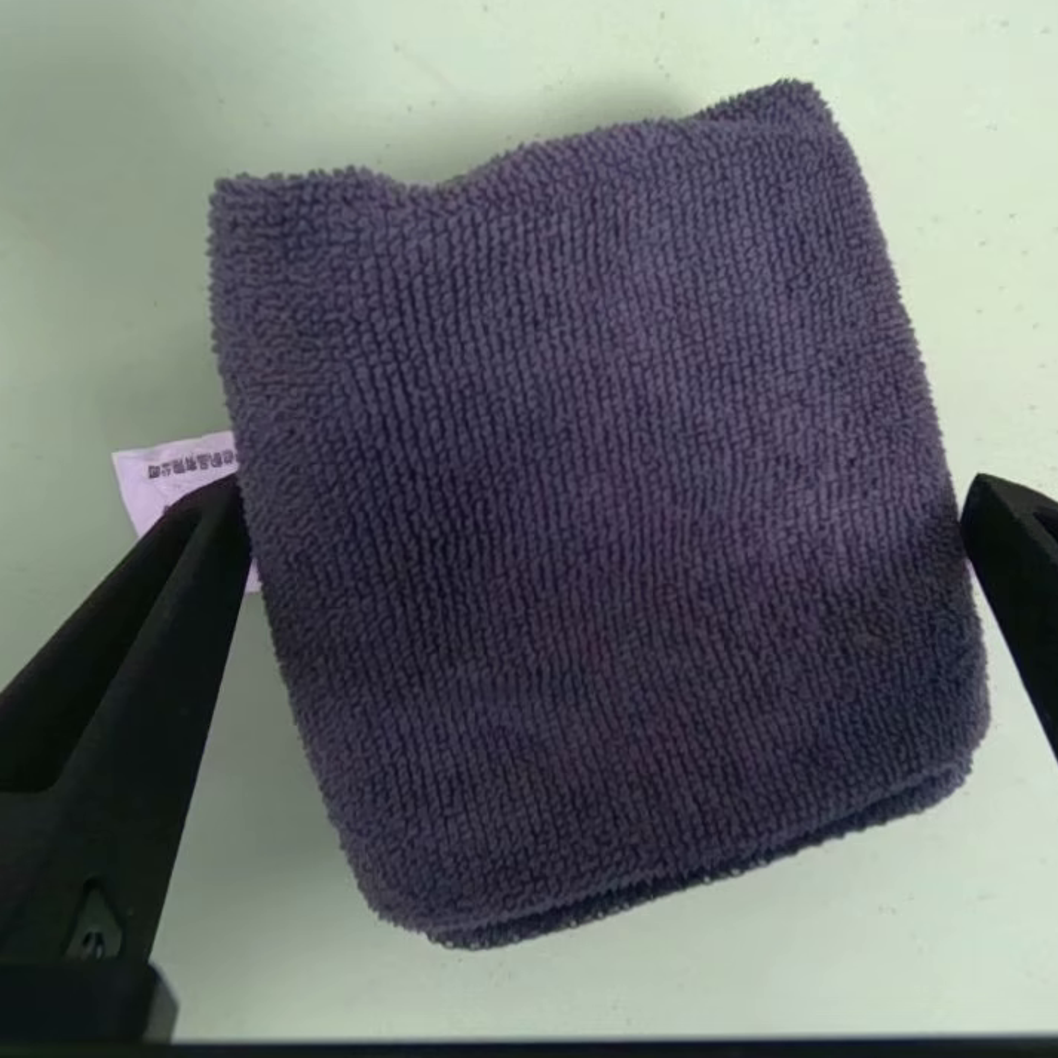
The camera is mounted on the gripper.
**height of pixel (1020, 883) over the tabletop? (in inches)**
0.0

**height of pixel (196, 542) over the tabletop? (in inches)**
1.9

